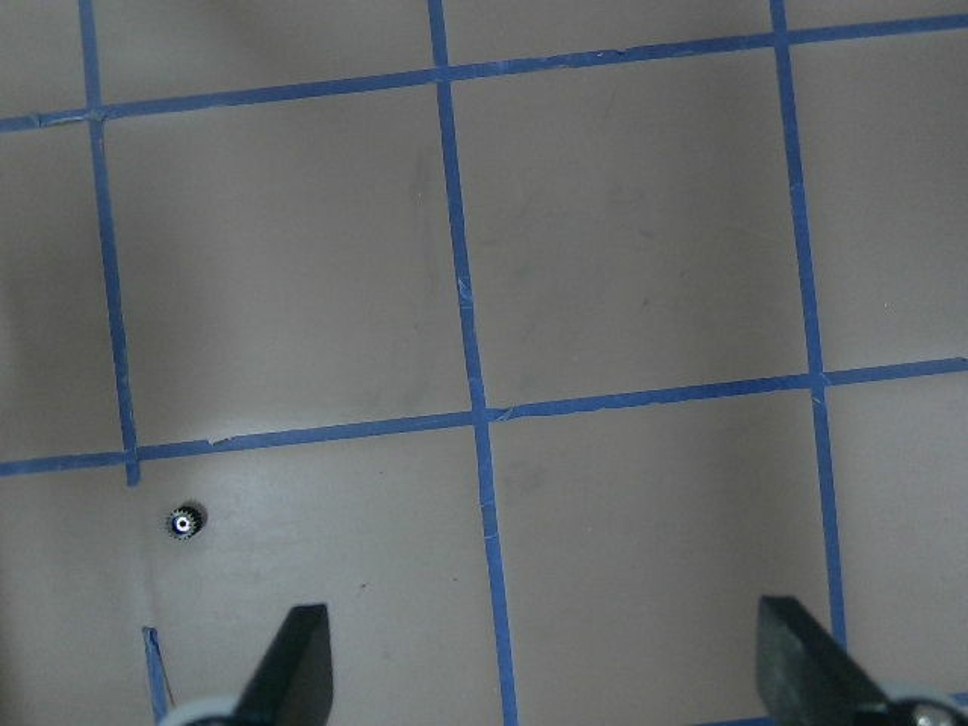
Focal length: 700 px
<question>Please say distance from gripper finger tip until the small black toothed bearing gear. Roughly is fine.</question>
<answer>Something like 16 inches.</answer>
